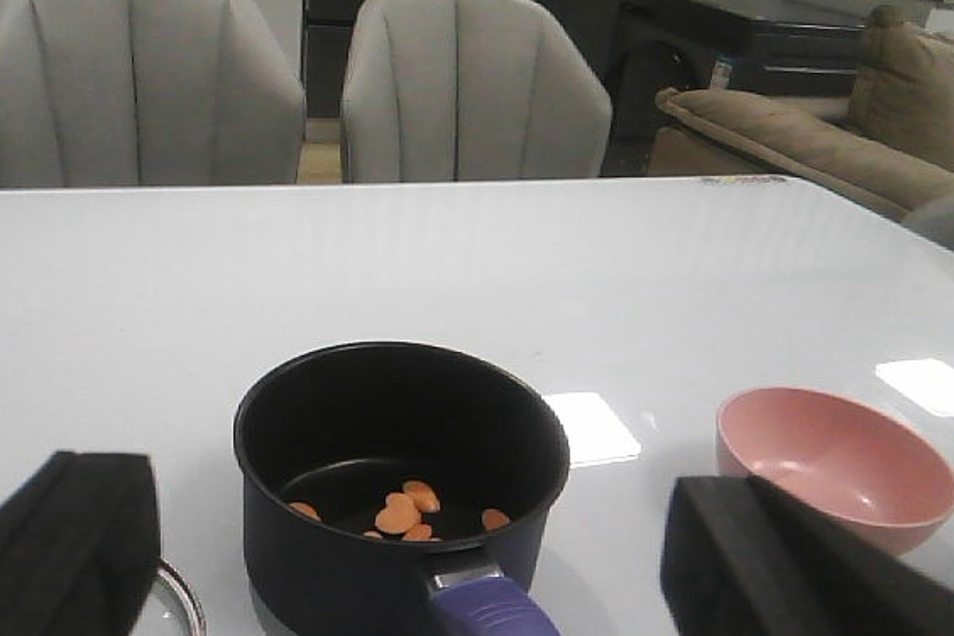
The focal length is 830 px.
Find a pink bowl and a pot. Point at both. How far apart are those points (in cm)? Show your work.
Pink bowl: at (829, 449), depth ≈ 53.9 cm
Pot: at (347, 422), depth ≈ 50.9 cm
Difference in the image plane ≈ 30.9 cm
Depth difference = 53.9 − 50.9 = 3.0 cm
Straight-line distance = √(difference in the image plane² + depth difference²) = √(30.9² + 3.0²) = 31.0 cm
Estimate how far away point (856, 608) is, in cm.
7.9
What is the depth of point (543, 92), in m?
1.41
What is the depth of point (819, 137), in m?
1.60
